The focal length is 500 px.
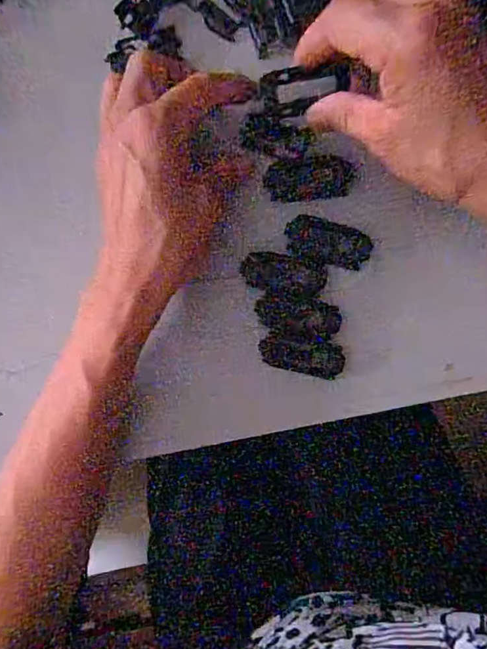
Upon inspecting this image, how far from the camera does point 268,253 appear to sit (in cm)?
30.7

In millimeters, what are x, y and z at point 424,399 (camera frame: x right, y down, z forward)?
(115, 48, 321)

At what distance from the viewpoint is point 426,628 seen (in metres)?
0.263

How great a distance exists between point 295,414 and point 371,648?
0.465 ft

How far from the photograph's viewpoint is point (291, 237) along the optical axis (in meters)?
0.307

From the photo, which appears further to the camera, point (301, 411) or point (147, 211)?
point (301, 411)

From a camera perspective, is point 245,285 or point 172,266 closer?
point 172,266

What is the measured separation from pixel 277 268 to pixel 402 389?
113 millimetres

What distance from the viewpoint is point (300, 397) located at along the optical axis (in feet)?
1.092

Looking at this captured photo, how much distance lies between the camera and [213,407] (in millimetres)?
325

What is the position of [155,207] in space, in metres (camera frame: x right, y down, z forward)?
(-0.043, -0.057, 0.252)

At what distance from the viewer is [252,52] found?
1.034 ft

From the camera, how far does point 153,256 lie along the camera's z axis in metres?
0.256

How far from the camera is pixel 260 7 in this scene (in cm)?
31.7

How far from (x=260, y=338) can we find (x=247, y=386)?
0.134 feet

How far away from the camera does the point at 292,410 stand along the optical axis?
33.5cm

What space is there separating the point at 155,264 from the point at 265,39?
159 mm

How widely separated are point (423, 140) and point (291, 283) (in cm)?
10.3

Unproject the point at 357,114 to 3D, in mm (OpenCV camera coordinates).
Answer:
(57, -104, 265)

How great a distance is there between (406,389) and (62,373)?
0.210m
